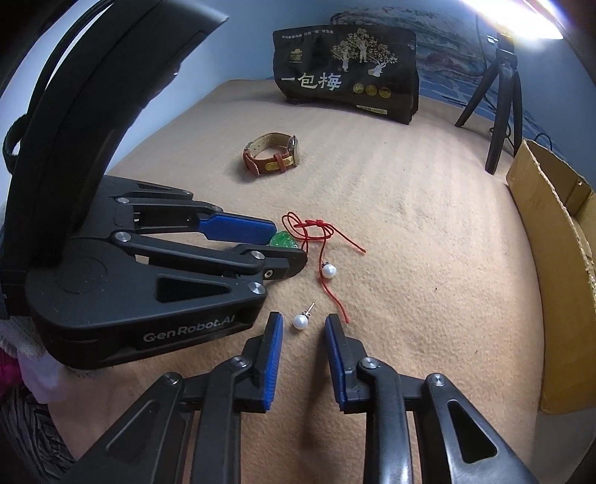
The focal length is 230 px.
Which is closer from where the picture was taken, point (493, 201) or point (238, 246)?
point (238, 246)

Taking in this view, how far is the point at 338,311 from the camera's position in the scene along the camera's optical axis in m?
0.129

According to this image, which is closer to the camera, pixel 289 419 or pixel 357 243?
pixel 289 419

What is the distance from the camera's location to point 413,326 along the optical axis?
0.117 m

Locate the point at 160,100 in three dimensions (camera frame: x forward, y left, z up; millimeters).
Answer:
(345, 309, 352)

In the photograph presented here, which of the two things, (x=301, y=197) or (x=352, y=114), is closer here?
(x=301, y=197)

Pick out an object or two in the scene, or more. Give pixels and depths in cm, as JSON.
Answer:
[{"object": "pendant", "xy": [284, 239], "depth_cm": 16.0}]

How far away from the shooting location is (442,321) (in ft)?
0.377

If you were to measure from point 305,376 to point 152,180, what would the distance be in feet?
0.966

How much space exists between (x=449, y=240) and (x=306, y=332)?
123mm

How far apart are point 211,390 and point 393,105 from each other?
351mm

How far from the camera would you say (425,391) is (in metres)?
0.061

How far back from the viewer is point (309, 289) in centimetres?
13.9

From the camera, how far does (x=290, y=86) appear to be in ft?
0.994

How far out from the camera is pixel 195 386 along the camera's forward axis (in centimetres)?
6.6

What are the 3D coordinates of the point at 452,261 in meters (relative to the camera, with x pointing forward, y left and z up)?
(0.135, -0.107, -0.002)

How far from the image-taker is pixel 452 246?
0.142m

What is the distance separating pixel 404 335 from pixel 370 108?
0.307m
